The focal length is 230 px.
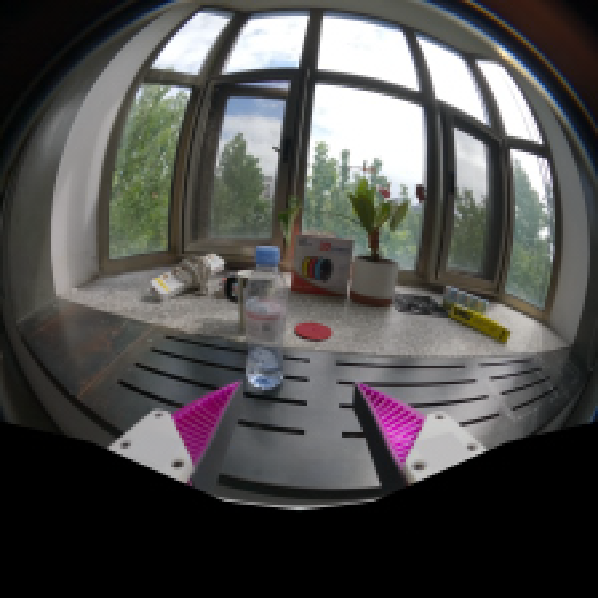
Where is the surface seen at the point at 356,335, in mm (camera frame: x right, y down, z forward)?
(141, 91, 563)

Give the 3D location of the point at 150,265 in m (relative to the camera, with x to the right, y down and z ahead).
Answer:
(-0.774, -0.170, 1.031)

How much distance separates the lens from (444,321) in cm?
68.9

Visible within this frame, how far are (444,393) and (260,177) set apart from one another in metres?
1.112

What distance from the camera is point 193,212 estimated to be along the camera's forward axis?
41.95 inches

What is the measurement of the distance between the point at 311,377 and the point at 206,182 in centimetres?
108.9

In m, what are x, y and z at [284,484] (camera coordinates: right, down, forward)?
(-0.016, 0.203, 0.192)

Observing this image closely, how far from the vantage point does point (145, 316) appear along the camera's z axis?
524mm

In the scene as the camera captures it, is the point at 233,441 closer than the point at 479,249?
Yes

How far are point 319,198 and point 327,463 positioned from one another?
43.15 inches

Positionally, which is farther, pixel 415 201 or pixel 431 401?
pixel 415 201

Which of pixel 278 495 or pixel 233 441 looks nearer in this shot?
pixel 278 495

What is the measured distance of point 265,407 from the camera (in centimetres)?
31.3

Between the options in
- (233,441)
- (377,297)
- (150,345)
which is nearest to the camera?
(233,441)

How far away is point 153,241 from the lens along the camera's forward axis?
1048mm

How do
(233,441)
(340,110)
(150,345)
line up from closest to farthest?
(233,441), (150,345), (340,110)

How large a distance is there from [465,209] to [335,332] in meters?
1.090

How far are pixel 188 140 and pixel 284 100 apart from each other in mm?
539

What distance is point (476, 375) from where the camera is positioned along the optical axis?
38.8cm

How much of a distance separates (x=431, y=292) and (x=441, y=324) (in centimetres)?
47.0

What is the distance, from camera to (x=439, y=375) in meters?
0.399

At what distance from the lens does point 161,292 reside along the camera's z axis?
2.024 ft

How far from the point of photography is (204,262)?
76.5 cm
